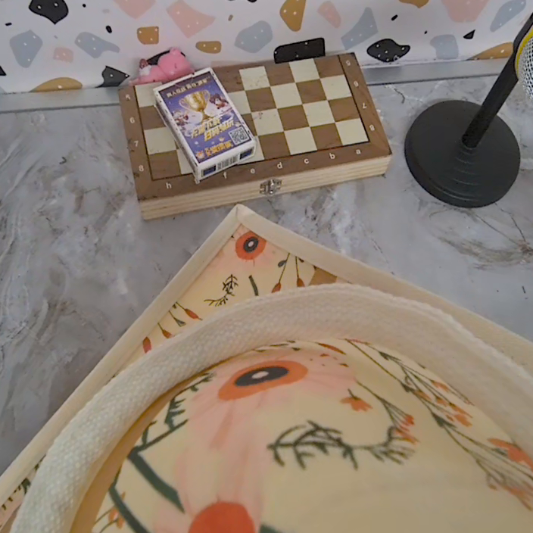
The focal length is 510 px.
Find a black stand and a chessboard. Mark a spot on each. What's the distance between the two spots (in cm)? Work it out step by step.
Black stand: pixel (464, 158), depth ≈ 50.0 cm
Chessboard: pixel (302, 101), depth ≈ 48.7 cm
Difference across the image ≈ 16.7 cm
Depth difference = 50.0 − 48.7 = 1.3 cm
Straight-line distance = √(difference across the image² + depth difference²) = √(16.7² + 1.3²) = 16.8 cm
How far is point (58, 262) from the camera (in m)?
0.444
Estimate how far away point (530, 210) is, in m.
0.505
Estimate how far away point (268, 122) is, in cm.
47.5
